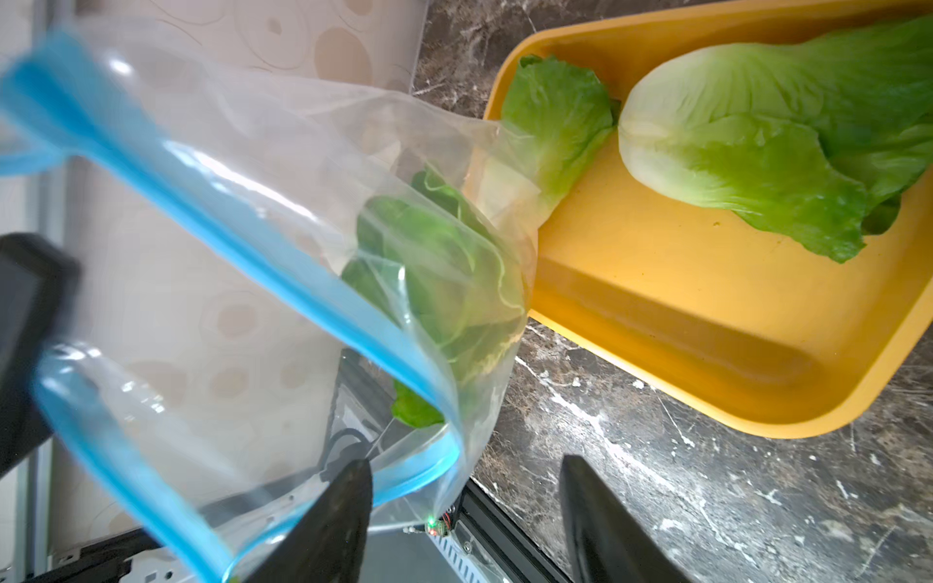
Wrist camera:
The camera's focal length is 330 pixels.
1. What is the depth gap between the gripper fingertips and the yellow tray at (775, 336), along the approach direction only? (Unit: centimeters) Reply in plain English.
That'd be 14.8cm.
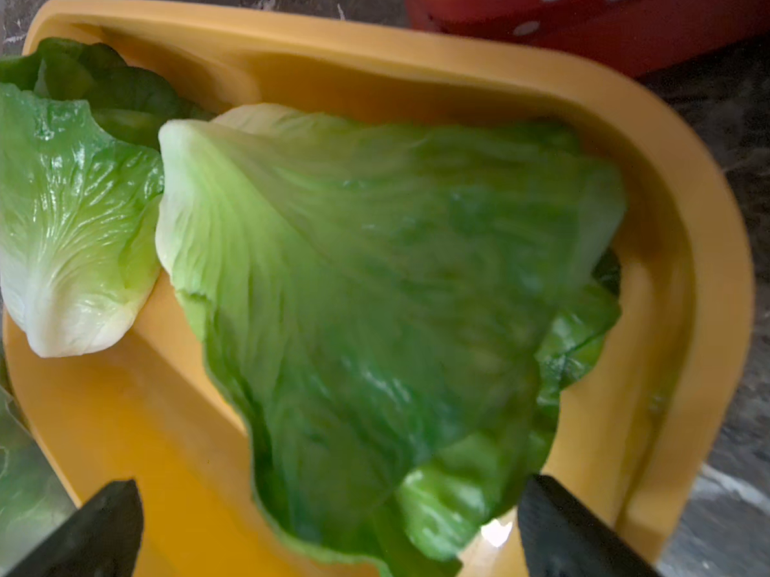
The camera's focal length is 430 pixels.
2. What is the depth gap between the gripper fingertips and the yellow tray at (125, 409), along the approach direction only? (Unit: centimeters) Reply in plain English.
That'd be 16.5cm.
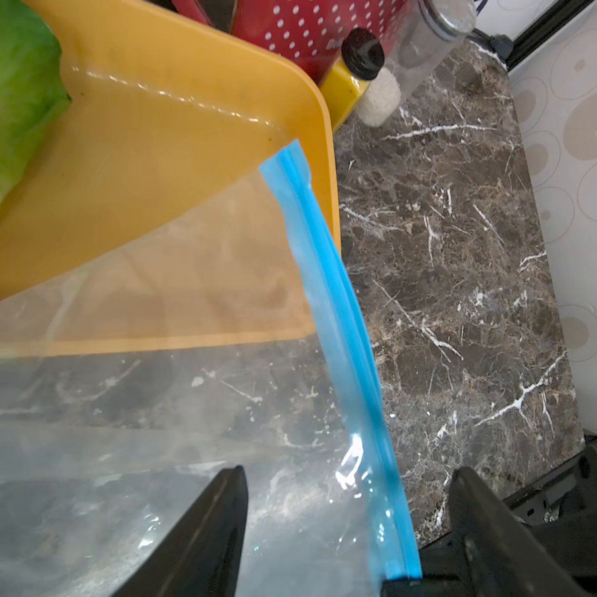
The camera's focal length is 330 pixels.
3. What is the depth gap between the gripper fingertips and the small yellow bottle, along the approach direction only? (Unit: centimeters) Reply in plain English.
That'd be 32.2cm.
